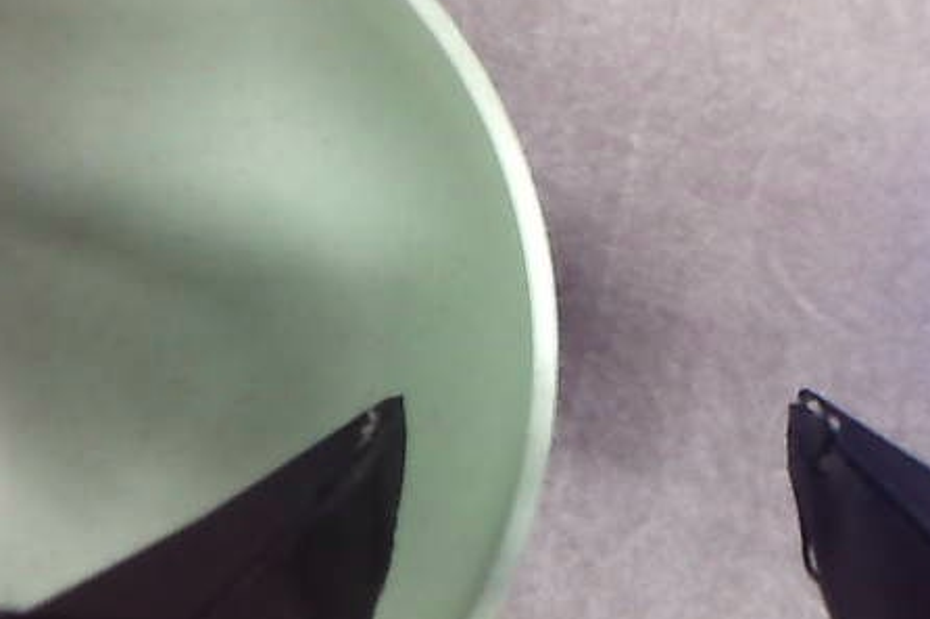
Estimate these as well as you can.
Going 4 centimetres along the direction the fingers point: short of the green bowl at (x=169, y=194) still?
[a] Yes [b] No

[a]

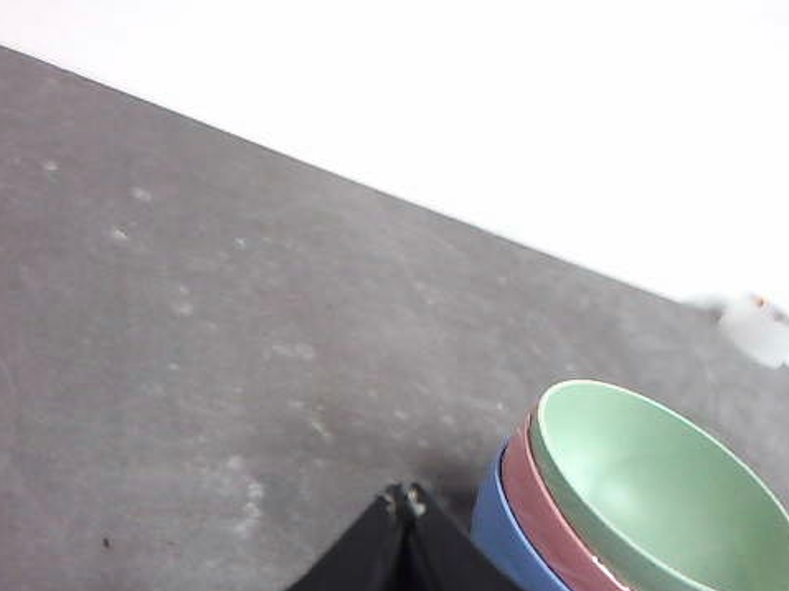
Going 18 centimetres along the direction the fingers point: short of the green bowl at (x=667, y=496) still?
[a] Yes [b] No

[a]

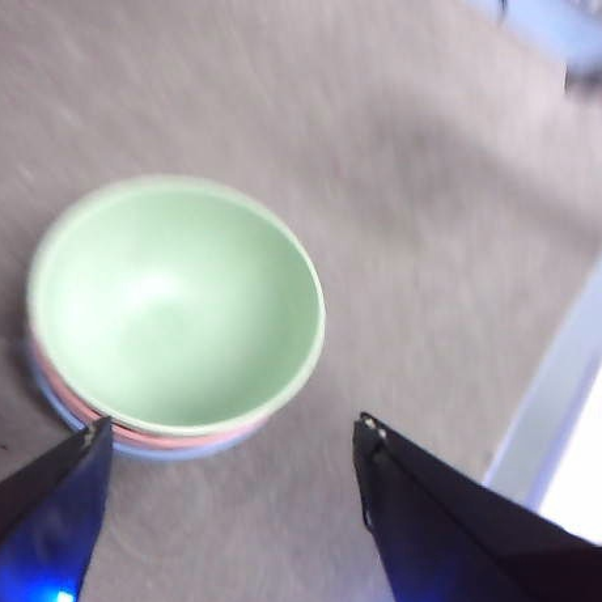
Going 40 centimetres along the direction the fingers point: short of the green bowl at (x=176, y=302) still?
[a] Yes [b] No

[b]

